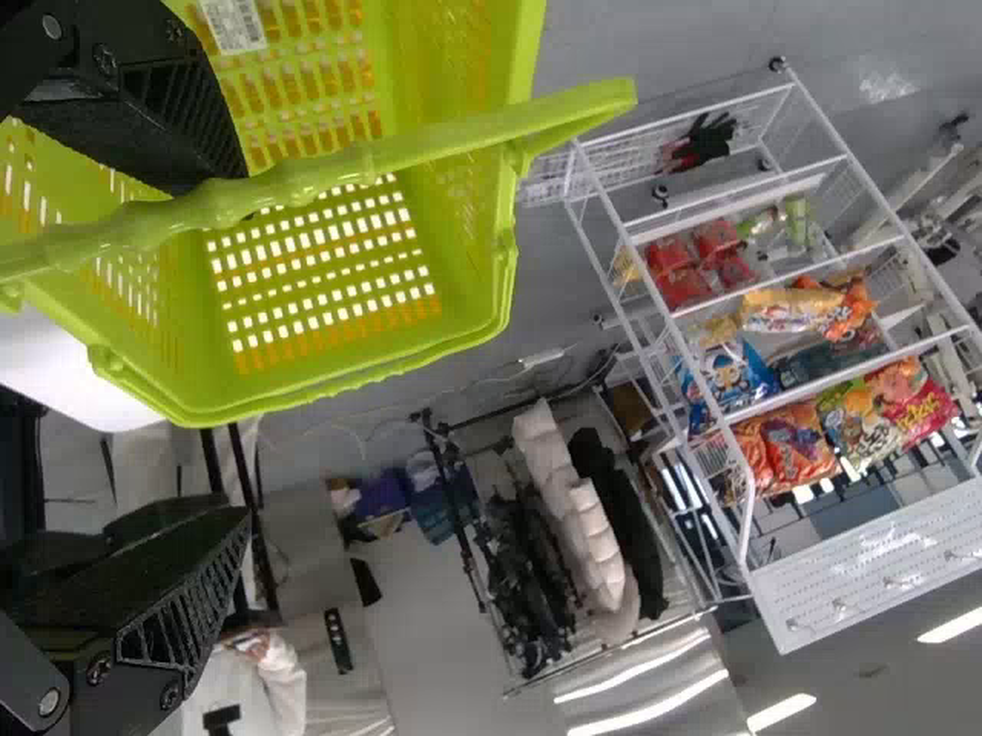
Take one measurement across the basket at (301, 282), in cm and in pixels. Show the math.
Actual span ≈ 25.0 cm
Edge pixels: (268, 49), (378, 379)
Span in the image = sqrt((378 - 268)^2 + (379 - 49)^2) = 348 px
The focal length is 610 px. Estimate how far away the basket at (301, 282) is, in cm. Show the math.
Depth = focal length * actual span / span in the image = 610 * 25.0 / 348 = 43.8 cm
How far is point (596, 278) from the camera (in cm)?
275.0
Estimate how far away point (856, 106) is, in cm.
219.9
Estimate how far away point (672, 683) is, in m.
3.474
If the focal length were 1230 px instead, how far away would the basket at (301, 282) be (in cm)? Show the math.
Depth = focal length * actual span / span in the image = 1230 * 25.0 / 348 = 88.4 cm
